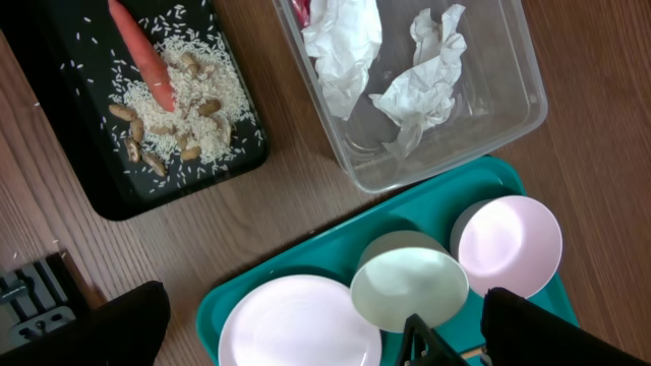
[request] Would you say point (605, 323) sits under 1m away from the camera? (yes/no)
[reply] Yes.
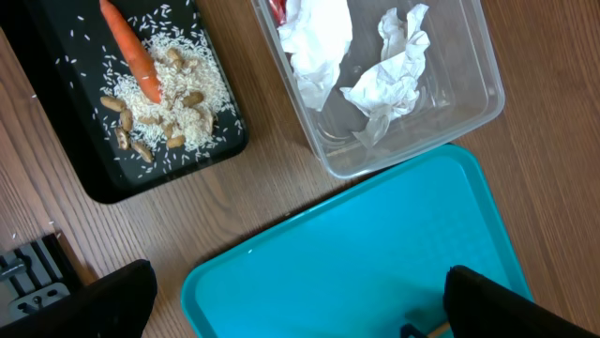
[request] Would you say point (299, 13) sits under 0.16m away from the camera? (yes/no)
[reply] No.
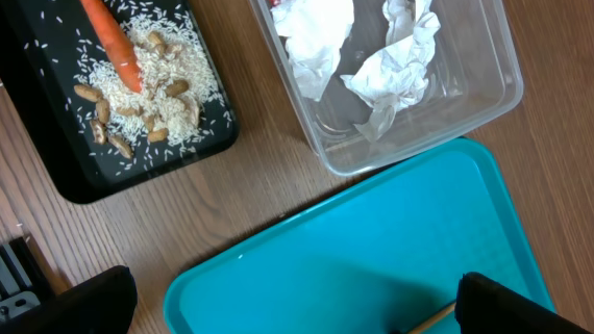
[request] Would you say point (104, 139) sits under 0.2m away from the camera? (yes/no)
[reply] No.
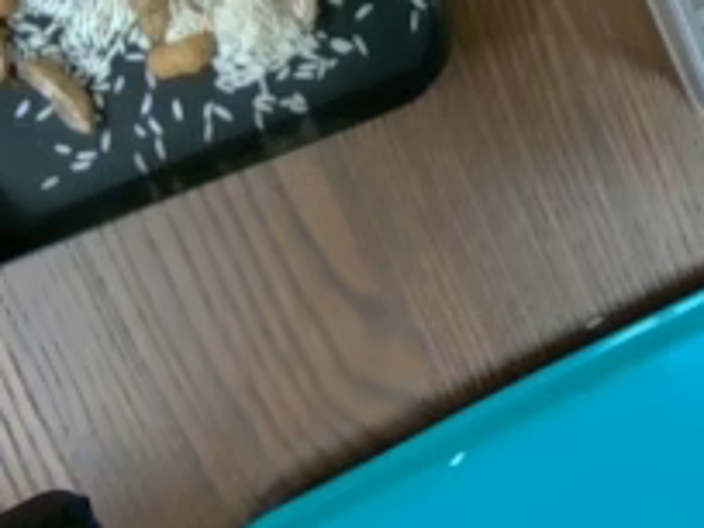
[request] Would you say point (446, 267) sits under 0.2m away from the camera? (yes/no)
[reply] No.
